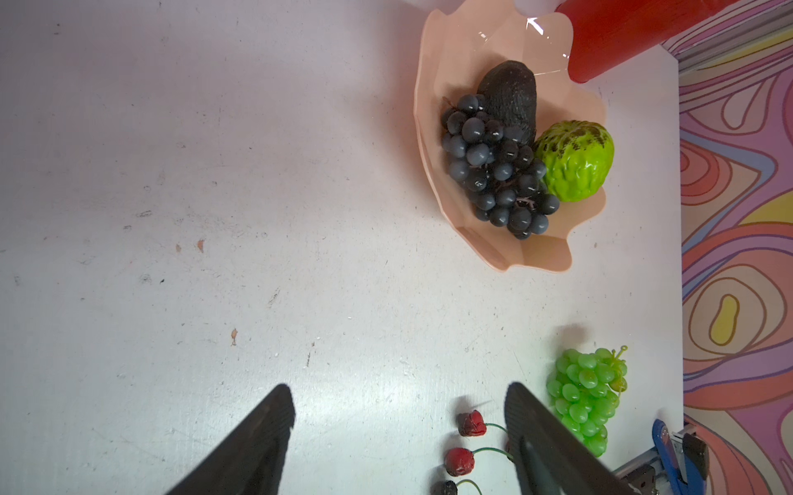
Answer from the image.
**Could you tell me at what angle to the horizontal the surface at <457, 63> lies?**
Approx. 39 deg

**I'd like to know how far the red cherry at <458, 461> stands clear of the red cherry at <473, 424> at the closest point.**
Approx. 13 millimetres

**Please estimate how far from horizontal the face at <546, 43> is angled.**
Approx. 50 deg

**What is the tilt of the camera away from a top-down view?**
Approx. 27 deg

